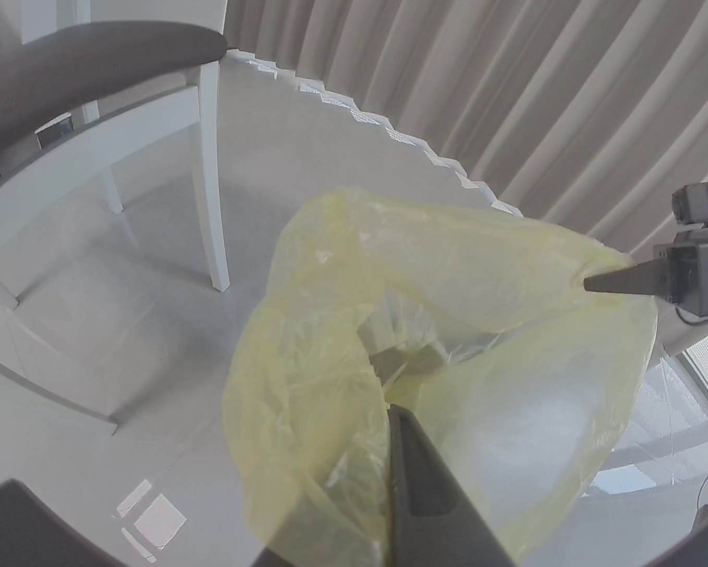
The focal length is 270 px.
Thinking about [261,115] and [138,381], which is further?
[261,115]

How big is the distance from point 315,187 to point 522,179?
0.902 meters

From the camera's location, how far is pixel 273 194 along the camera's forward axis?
729mm

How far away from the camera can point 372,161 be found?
3.262 feet

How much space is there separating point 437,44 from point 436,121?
35.1 cm

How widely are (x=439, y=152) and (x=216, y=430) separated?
1.310 metres

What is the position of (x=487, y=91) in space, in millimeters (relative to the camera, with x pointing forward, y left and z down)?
(887, -547, -804)

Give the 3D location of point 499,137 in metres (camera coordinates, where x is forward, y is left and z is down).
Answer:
(0.952, -0.612, -0.616)

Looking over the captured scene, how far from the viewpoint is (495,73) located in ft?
2.690

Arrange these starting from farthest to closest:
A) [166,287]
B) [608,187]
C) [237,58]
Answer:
[237,58]
[608,187]
[166,287]

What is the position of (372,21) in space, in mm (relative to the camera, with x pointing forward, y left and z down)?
(936, -61, -1229)

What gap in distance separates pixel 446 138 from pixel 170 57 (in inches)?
47.20

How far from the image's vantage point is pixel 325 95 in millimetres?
1269

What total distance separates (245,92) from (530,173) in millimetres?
1379

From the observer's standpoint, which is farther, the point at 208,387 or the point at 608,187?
the point at 608,187

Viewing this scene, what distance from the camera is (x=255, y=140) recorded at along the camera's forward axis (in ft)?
2.823

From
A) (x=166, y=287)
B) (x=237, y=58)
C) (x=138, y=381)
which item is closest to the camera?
(x=138, y=381)

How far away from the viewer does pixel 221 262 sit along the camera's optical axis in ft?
1.526

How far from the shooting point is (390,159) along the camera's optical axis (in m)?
1.042

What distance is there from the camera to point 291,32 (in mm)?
1126

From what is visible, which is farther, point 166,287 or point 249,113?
point 249,113

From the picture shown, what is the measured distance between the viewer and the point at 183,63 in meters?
0.168

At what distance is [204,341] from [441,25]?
52.82 inches
